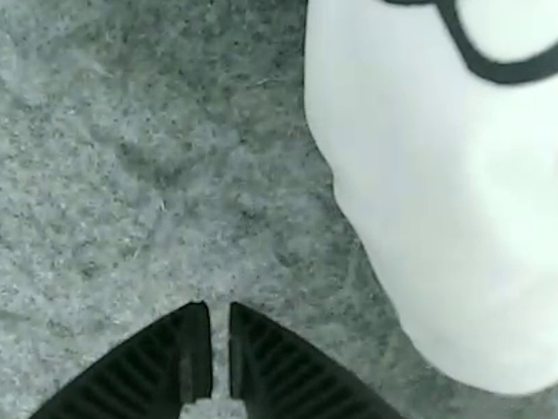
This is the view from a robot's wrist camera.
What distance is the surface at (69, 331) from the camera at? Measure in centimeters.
From the lens, the surface at (69, 331) is about 18.0 cm away.

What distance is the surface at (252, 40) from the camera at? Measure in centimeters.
From the lens, the surface at (252, 40) is about 15.1 cm away.

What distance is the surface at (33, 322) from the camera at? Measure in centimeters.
From the lens, the surface at (33, 322) is about 17.8 cm away.

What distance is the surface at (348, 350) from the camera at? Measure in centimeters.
From the lens, the surface at (348, 350) is about 18.9 cm away.

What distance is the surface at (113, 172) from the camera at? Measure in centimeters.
From the lens, the surface at (113, 172) is about 16.1 cm away.

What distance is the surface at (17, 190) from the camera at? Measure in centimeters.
From the lens, the surface at (17, 190) is about 16.1 cm away.

